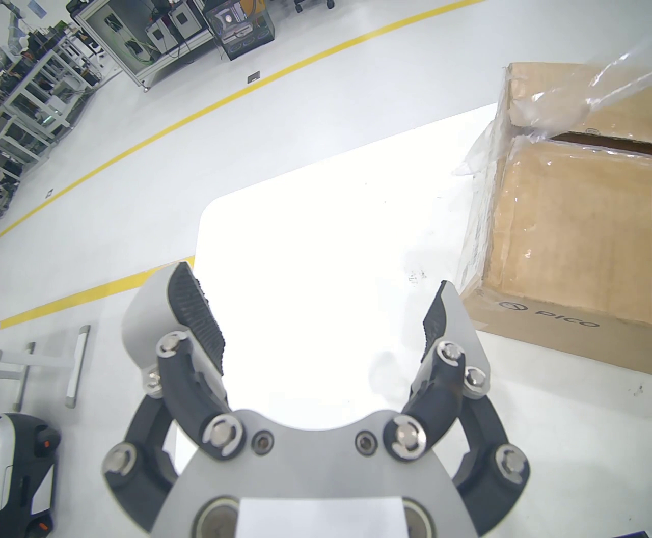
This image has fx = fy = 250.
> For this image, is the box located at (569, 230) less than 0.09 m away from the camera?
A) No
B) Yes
A
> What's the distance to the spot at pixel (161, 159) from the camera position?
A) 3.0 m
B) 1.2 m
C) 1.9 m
C
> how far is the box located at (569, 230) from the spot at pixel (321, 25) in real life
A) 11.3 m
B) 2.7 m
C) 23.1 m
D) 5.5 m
B
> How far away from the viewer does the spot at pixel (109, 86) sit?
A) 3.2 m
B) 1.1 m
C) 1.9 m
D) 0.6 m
A
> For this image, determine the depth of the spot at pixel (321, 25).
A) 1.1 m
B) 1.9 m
B
